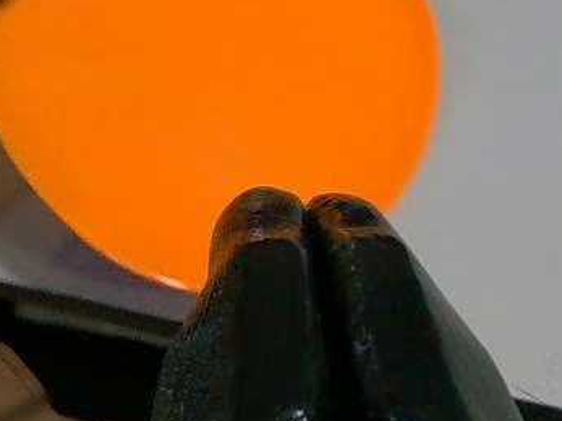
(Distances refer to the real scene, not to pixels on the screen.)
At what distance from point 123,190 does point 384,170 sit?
4.24 inches

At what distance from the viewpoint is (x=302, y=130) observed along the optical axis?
285mm

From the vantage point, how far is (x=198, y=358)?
0.064 metres

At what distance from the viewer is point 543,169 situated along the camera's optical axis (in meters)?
0.269

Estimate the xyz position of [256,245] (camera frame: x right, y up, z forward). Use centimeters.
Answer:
(-0.3, -0.4, 7.5)

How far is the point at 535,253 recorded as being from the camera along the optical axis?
24.4cm

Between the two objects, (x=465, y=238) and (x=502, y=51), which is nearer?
(x=465, y=238)

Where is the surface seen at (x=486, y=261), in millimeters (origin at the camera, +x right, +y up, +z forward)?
(75, -18, 244)

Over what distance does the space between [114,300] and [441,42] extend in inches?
7.90

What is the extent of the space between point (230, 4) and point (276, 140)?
0.084 m

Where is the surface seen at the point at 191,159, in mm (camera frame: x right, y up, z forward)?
(-38, 22, 272)

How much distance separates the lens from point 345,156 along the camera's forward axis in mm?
278

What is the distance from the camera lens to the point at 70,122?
0.897 feet

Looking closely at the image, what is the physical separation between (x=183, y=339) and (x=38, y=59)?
0.251 metres

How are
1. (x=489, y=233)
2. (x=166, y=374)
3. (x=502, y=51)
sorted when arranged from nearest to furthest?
(x=166, y=374) → (x=489, y=233) → (x=502, y=51)

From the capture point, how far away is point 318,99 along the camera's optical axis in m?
0.297

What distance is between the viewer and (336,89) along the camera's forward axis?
30.1 centimetres

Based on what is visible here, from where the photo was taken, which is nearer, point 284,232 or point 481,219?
point 284,232

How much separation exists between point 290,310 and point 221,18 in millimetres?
269

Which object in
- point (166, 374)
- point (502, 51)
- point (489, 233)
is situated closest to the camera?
point (166, 374)

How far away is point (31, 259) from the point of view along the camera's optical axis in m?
0.280

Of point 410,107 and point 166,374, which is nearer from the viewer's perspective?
point 166,374
